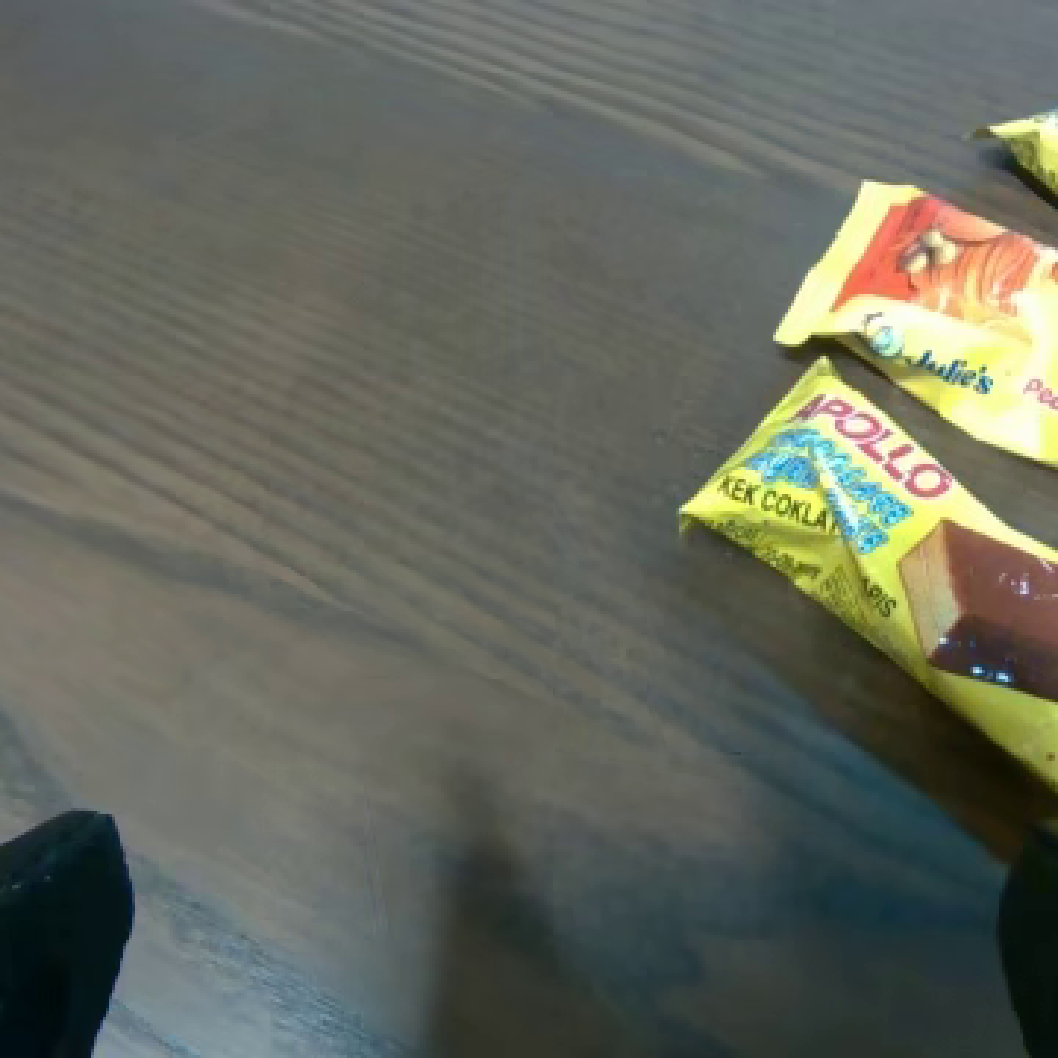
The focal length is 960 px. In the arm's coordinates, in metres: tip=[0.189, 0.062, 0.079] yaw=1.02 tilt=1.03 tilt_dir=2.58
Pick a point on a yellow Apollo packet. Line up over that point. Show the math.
Yellow Apollo packet: at (1033, 645)
Where the gripper would land: (536, 986)
Gap right in the picture ~ 0.094 m
Gap up in the picture ~ 0.058 m
Picture right, in the arm's axes = (cos(yaw), sin(yaw)) = (cos(1.02), sin(1.02)) = (0.523, 0.852)
Picture up, in the arm's axes = (-sin(yaw), cos(yaw)) = (-0.852, 0.523)
Move = gap right * picture right + gap up * picture up = 0.094 * (0.523, 0.852) + 0.058 * (-0.852, 0.523) = (0.000, 0.110) m
Target = tip + move = (0.189, 0.062) + (0.000, 0.110) = (0.189, 0.172) m
Length of the move = sqrt(0.000**2 + 0.110**2) = 0.110 m
Lined up already (within 0.02 m)? 0.110 >= 0.02, so no
